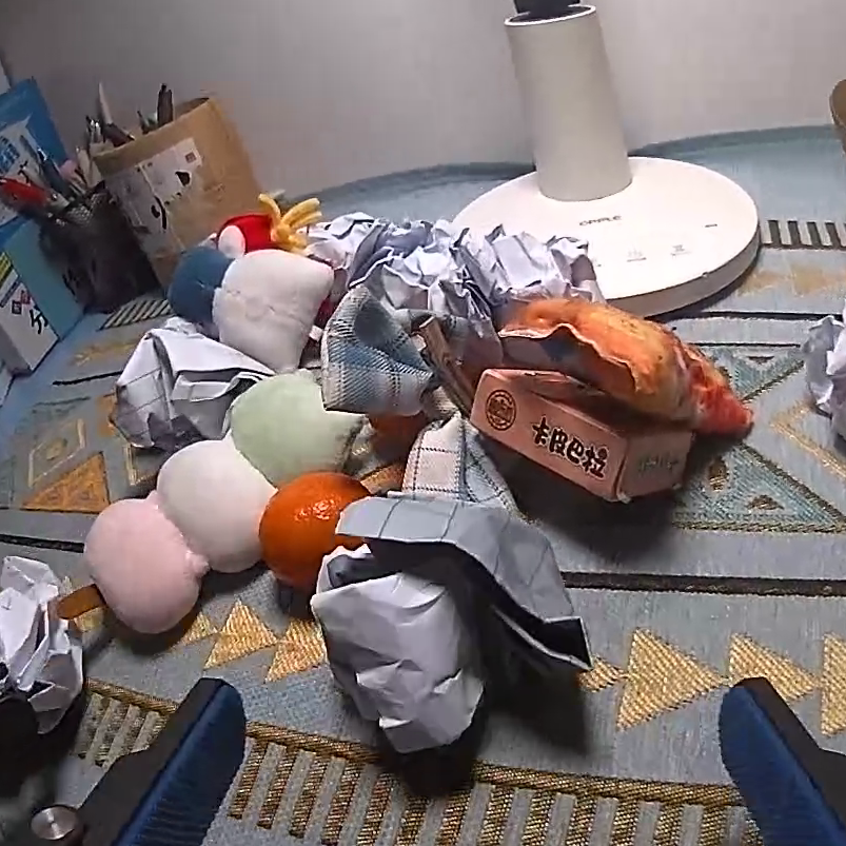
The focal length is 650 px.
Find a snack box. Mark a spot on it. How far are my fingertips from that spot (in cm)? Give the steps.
Where the fingertips would meet: at (483, 686), depth ≈ 12.9 cm
Snack box: at (576, 446), depth ≈ 17.7 cm
Forward = object depth − fingertip depth = 17.7 − 12.9 = 4.8 cm
Right of the fingertips ≈ 2.6 cm
Down from the fingertips ≈ -5.3 cm
Total distance = √(forward² + right² + down²) = √(4.8² + 2.6² + (-5.3)²) = 7.6 cm
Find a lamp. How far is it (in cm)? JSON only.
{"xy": [576, 77], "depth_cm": 25.8}
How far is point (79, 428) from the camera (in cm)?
33.4
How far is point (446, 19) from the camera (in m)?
0.31
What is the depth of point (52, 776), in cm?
18.4
